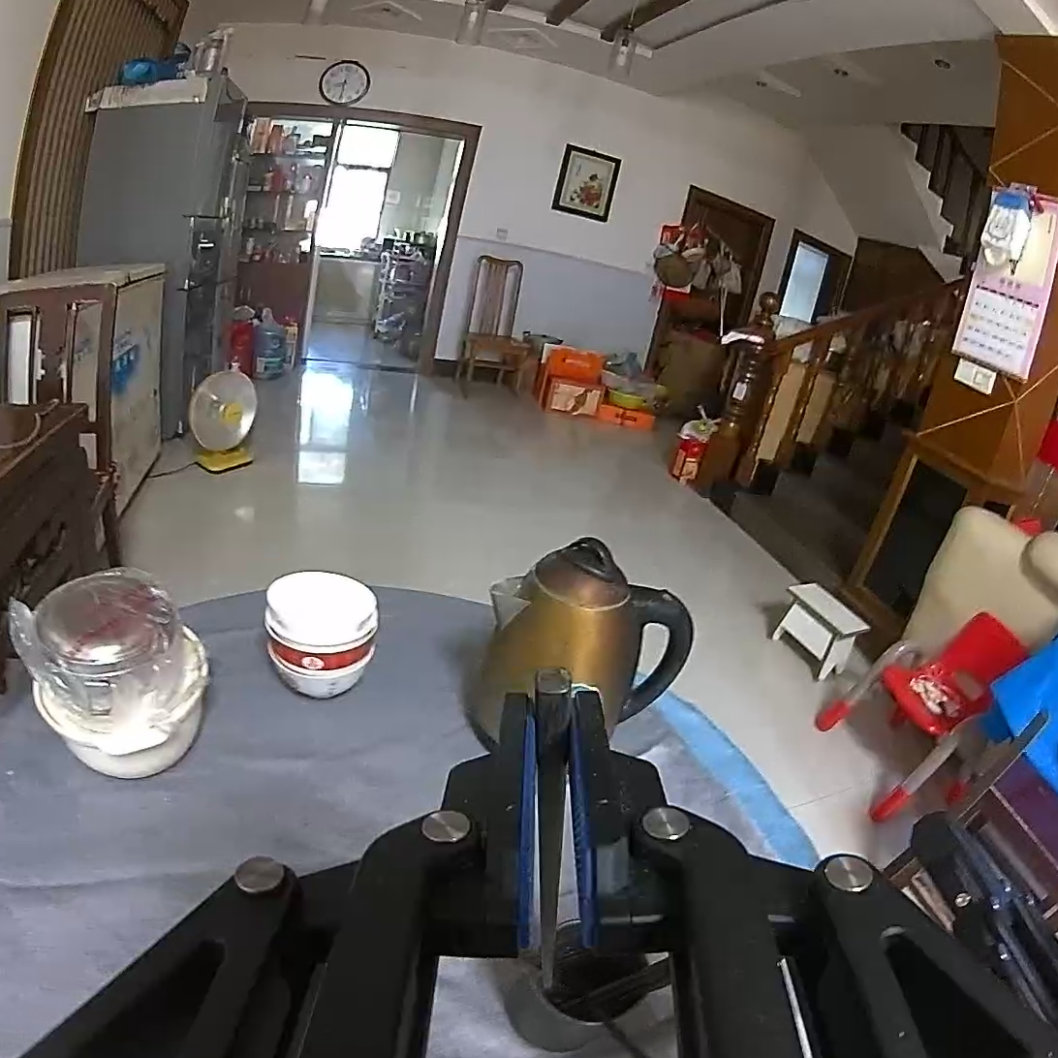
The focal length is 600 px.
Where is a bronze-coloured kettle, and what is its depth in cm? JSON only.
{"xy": [575, 634], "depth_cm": 52.6}
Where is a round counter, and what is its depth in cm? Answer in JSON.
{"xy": [311, 793], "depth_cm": 49.2}
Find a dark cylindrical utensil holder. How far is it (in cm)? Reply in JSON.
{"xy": [561, 1021], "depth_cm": 28.6}
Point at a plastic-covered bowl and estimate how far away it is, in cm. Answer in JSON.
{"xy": [117, 682], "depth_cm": 38.4}
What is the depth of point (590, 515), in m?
2.745
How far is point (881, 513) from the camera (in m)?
2.070
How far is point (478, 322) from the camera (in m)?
4.296
